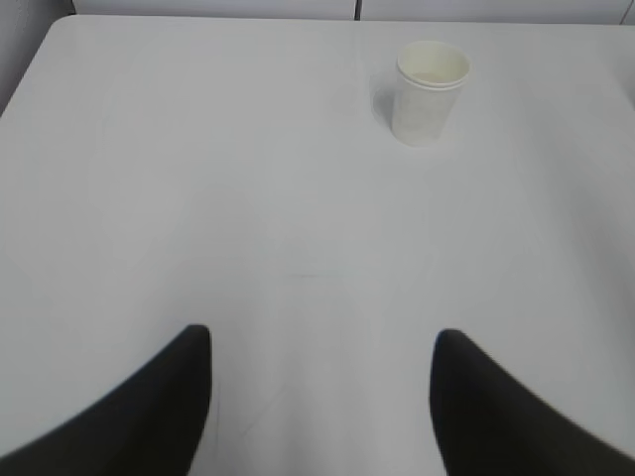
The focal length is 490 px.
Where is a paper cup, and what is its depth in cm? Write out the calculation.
Location: (433, 68)
Edge pixels: (398, 84), (454, 103)
Apparent size = √((454 − 398)² + (103 − 84)²) = 59 px
Actual size ≈ 5.7 cm
Distance = focal length × actual size ÷ apparent size = 490 × 5.7 ÷ 59 = 47.3 cm
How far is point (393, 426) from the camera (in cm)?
34.3
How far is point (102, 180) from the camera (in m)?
0.478
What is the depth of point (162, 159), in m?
0.501
